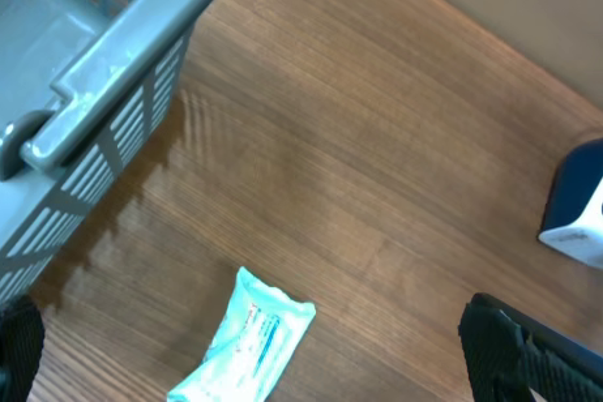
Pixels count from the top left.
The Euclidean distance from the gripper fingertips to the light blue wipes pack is twenty-eight centimetres.
